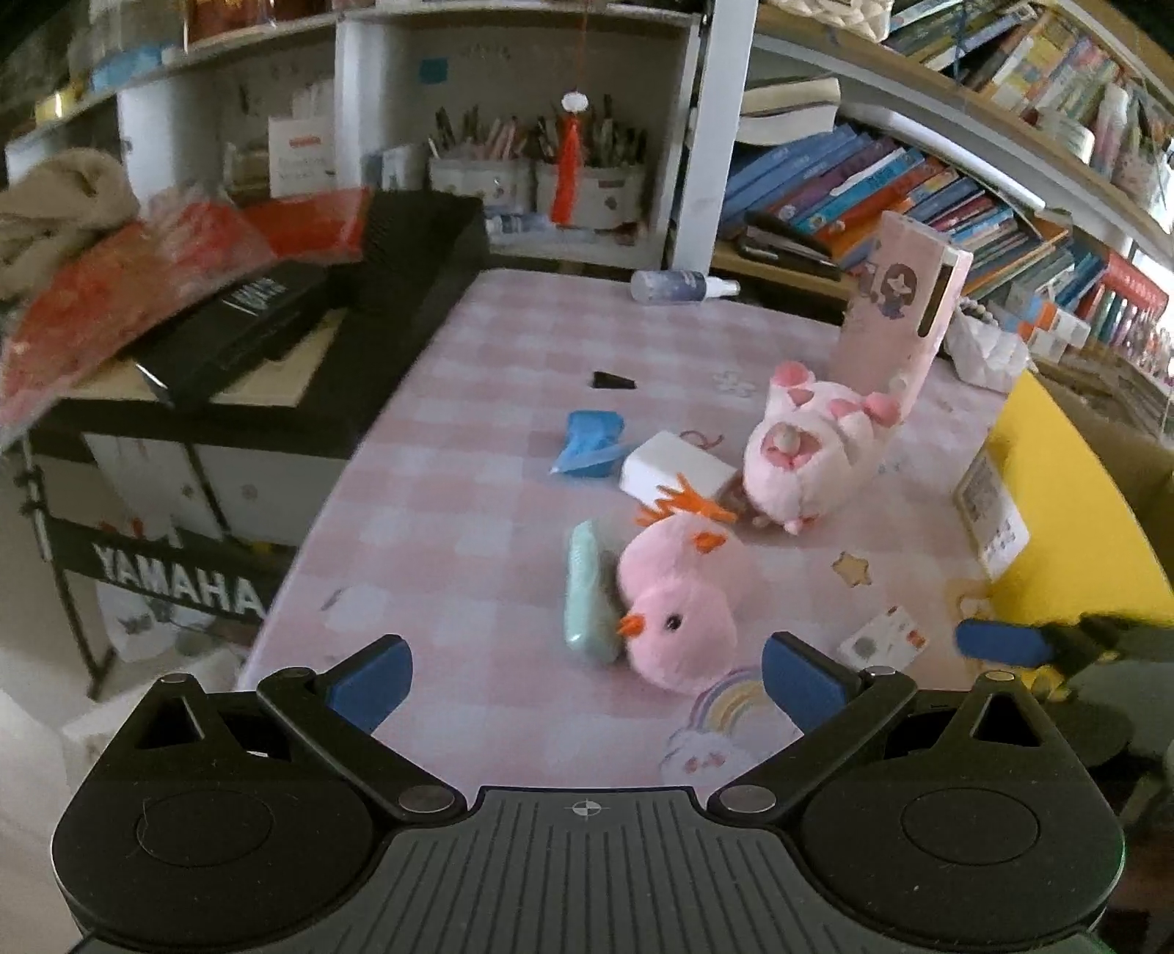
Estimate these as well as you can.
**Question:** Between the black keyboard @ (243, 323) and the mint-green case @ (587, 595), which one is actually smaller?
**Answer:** The mint-green case.

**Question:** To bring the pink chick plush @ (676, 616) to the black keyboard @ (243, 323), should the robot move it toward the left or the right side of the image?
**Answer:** Left.

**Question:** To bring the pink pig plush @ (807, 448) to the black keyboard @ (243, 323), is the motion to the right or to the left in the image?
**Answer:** Left.

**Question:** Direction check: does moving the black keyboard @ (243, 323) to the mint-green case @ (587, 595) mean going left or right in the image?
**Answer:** Right.

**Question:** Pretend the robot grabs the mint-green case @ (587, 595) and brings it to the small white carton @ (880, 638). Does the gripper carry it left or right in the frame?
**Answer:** Right.

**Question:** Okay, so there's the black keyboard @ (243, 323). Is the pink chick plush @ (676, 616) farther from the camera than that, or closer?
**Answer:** Closer.

